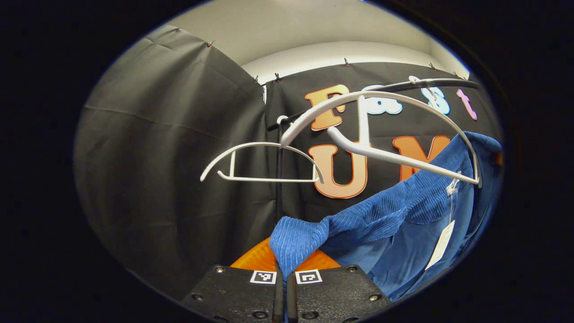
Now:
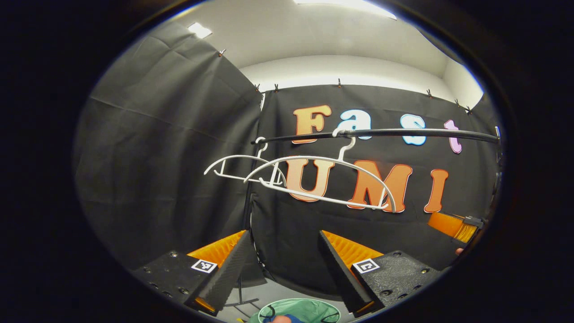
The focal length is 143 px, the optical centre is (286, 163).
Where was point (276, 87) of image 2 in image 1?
[277, 76]
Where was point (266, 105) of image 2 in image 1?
[270, 97]
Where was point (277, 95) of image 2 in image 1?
[281, 84]
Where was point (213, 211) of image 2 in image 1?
[230, 231]
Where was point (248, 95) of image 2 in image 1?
[247, 87]
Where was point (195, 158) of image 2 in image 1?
[192, 165]
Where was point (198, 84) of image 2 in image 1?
[186, 74]
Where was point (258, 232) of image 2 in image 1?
hidden
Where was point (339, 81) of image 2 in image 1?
[345, 61]
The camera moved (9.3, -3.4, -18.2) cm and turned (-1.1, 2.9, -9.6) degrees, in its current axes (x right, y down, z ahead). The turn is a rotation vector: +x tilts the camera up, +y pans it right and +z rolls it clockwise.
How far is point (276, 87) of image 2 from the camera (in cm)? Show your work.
In image 1: (277, 76)
Lens distortion: too large to triangulate
Depth: about 106.9 cm
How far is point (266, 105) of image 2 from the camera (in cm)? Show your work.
In image 1: (270, 97)
Lens distortion: too large to triangulate
Depth: about 108.8 cm
